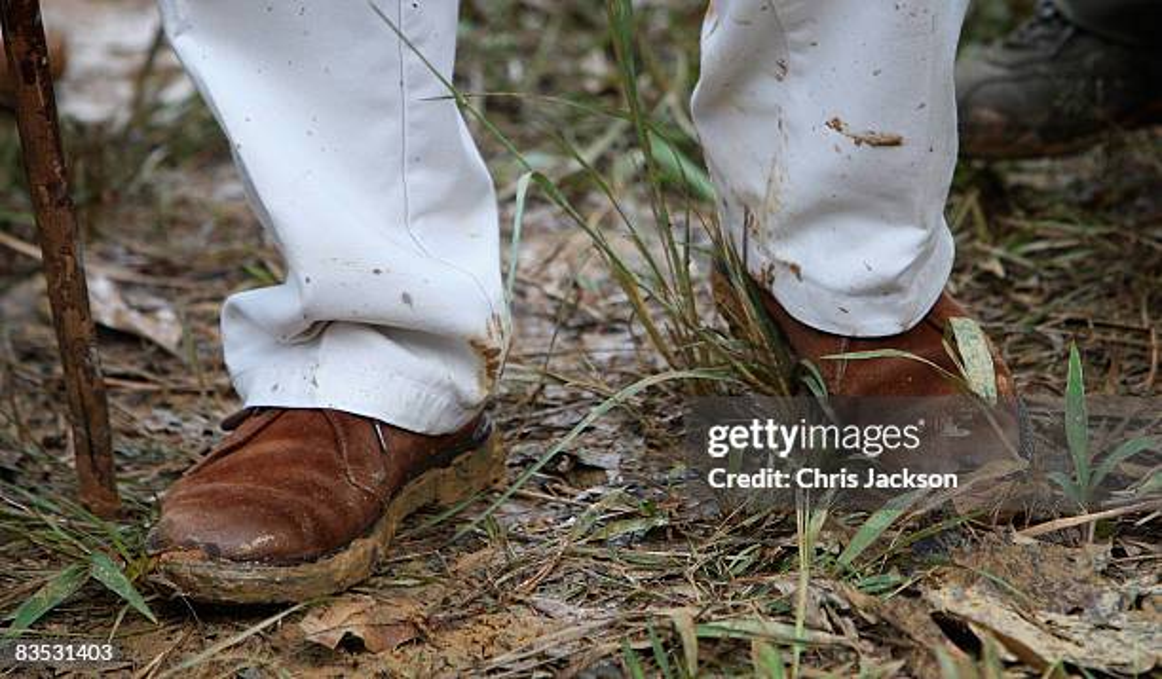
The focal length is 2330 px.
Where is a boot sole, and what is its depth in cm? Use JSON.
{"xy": [337, 564], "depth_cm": 166.7}
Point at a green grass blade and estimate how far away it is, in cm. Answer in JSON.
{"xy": [1077, 420], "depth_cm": 170.4}
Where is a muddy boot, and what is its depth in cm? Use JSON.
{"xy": [308, 503], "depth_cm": 167.1}
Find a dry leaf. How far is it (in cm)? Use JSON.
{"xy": [365, 623], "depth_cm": 163.3}
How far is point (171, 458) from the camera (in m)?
1.993
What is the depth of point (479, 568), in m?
1.720
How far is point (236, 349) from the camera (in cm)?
177.5
